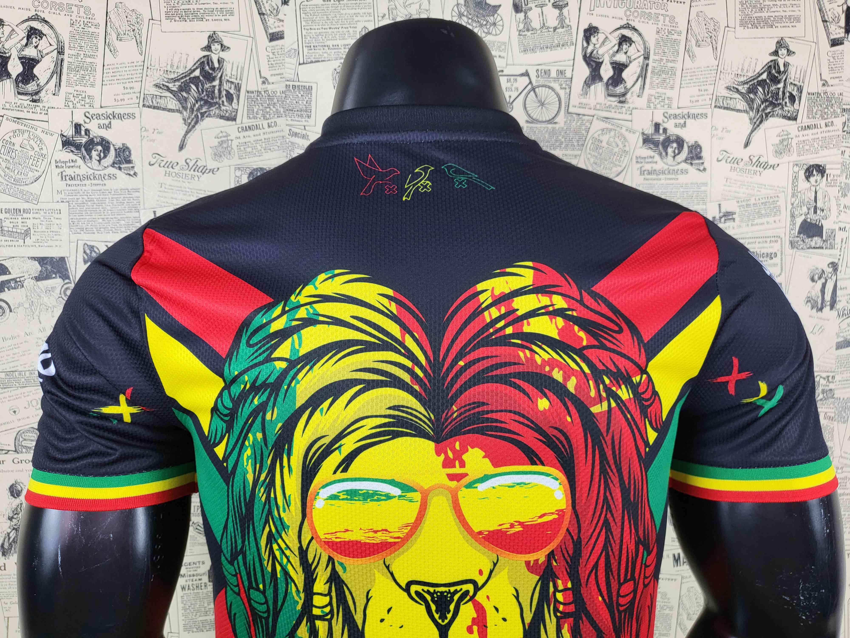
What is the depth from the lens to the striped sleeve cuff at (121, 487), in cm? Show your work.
Opposite edges: (26, 492), (197, 485)
Real size across the line of sight ≈ 12.7 cm
Size in the image = √((197 − 26)² + (492 − 485)²) = 171 px
Focal length ≈ 640 px
Distance = focal length × real size / size in the image = 640 × 12.7 / 171 = 47.5 cm
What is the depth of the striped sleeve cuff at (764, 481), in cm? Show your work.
Opposite edges: (669, 481), (836, 478)
Real size across the line of sight ≈ 12.4 cm
Size in the image = √((836 − 669)² + (481 − 478)²) = 167 px
Distance = focal length × real size / size in the image = 640 × 12.4 / 167 = 47.5 cm
